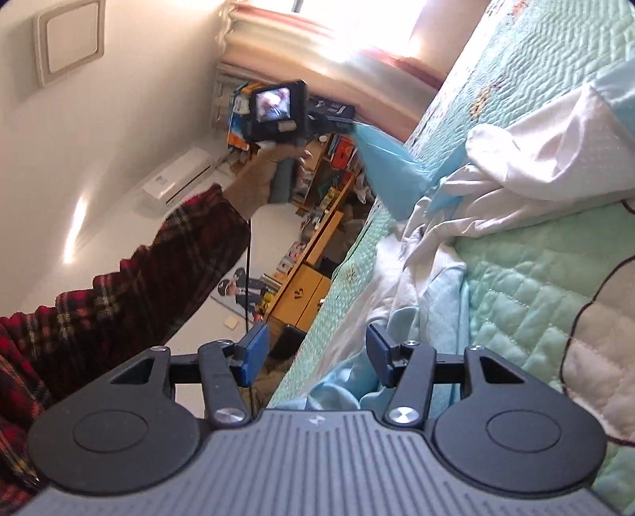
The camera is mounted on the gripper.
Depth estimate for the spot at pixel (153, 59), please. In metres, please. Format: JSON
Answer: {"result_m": 1.686}
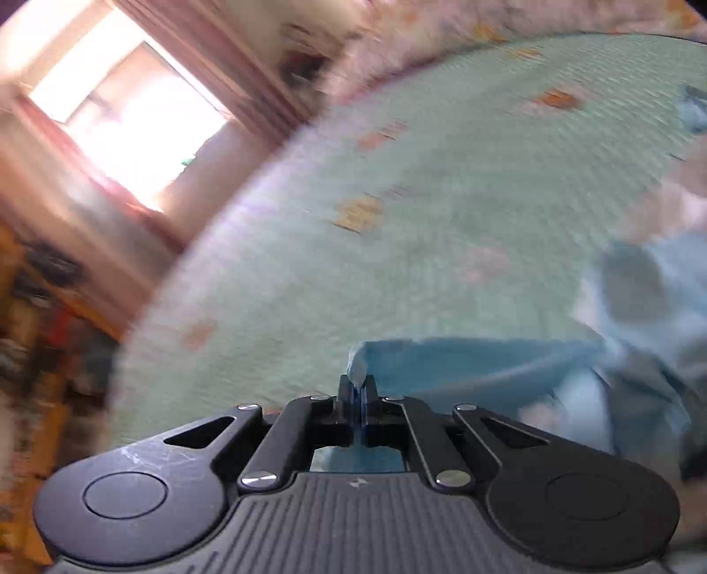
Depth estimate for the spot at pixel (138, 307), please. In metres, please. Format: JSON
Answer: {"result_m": 1.870}
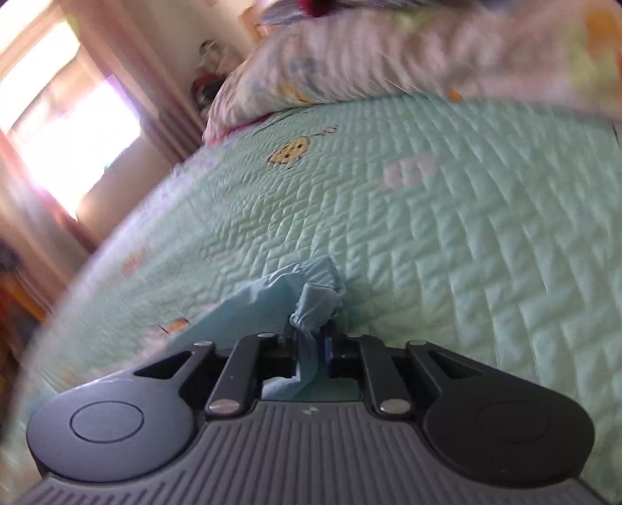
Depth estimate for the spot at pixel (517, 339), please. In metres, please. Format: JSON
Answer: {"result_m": 0.099}
